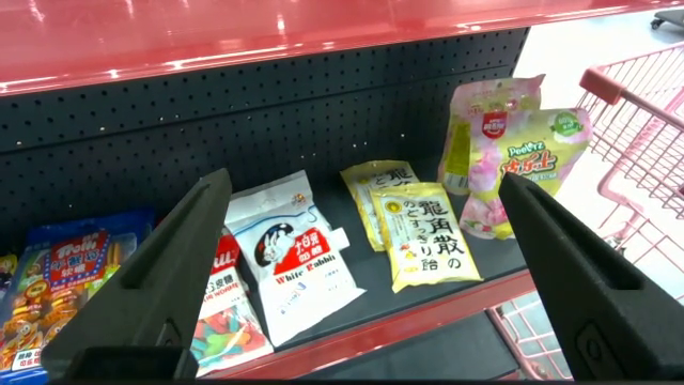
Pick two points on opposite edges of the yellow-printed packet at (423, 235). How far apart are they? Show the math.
Actual size ≈ 12.1 cm
Edge pixels: (385, 244), (457, 228)
Apparent size = √((457 - 385)² + (244 - 228)²) = 74 px
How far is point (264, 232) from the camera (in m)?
0.511
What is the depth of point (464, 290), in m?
0.509
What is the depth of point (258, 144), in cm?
57.4
